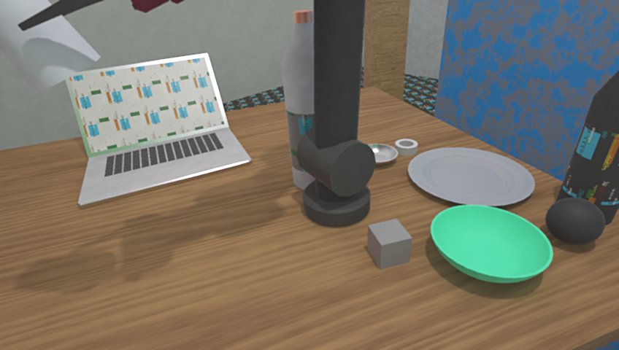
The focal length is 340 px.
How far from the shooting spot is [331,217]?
54.3 cm

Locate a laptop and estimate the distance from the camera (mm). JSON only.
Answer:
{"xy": [151, 127], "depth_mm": 883}

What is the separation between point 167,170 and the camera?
0.743 meters

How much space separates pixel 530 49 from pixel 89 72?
45.85 inches

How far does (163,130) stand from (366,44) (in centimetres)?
146.9

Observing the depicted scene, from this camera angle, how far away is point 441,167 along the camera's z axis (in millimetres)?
692

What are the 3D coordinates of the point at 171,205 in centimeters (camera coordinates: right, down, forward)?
(-26.3, 5.9, 64.4)

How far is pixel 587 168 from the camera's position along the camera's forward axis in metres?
0.490

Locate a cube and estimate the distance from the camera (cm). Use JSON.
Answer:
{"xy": [389, 243], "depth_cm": 45.1}

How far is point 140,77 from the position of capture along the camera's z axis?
0.886m

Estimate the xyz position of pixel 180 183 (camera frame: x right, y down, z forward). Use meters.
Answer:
(-0.272, 0.018, 0.716)

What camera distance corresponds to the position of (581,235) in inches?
17.84

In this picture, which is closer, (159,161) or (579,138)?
(579,138)

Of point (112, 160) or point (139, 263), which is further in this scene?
point (112, 160)

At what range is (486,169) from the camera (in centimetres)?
67.3

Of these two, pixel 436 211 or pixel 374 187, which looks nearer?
pixel 436 211

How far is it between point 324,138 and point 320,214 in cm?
12.5

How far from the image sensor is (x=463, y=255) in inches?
18.81

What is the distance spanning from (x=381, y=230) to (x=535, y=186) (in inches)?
13.68

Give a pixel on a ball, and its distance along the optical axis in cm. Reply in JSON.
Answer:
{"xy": [575, 221], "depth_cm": 45.3}
